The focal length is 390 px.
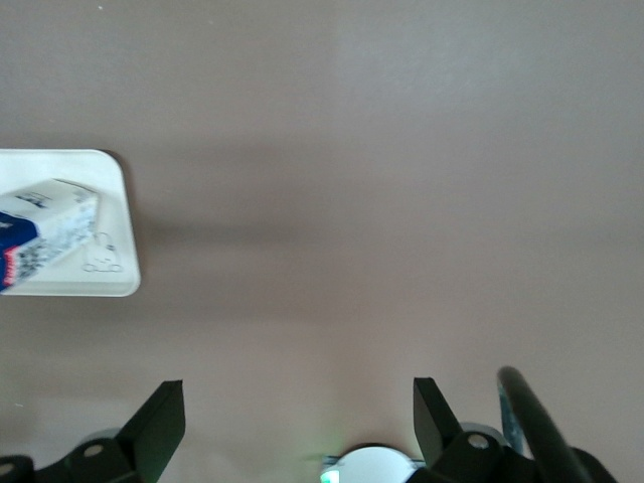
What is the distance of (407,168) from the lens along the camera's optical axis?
518 mm

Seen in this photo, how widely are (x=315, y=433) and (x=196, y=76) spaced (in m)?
0.593

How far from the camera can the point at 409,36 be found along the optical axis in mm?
464

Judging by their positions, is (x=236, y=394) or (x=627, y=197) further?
(x=236, y=394)

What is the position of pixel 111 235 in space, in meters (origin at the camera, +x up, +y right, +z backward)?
(0.010, -0.307, -0.558)

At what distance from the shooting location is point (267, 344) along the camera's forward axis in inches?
24.36

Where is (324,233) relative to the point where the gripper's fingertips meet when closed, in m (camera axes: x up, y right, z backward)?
(0.073, 0.011, -0.389)

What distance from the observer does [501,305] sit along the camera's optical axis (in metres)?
0.582

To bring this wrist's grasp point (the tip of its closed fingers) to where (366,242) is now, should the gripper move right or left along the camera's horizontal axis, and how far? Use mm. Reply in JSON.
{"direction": "right", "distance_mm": 71}

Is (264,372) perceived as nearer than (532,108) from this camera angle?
No

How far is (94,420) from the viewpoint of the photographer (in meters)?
0.688

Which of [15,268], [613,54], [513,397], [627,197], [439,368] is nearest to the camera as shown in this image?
[513,397]

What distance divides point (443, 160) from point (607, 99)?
21.0cm

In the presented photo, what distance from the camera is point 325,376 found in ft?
2.088

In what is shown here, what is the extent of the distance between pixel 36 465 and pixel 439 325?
0.789 metres

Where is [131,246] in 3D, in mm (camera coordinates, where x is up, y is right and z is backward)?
(-4, -281, -563)

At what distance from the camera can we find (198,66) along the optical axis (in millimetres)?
483

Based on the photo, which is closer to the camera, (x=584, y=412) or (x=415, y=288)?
(x=415, y=288)

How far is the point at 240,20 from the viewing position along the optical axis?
465 mm

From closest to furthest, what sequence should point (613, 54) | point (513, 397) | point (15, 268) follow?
point (513, 397), point (15, 268), point (613, 54)

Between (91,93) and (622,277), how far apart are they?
30.51 inches

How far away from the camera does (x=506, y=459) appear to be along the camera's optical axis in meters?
0.102

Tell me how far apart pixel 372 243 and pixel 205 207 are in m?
0.240

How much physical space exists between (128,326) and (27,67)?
38.2 cm

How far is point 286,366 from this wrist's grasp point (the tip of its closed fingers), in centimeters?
49.2

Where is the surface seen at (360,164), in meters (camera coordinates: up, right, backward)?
(0.104, 0.048, -0.518)

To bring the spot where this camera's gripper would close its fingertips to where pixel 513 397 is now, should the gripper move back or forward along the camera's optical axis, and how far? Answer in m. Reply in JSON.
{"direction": "back", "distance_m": 0.050}
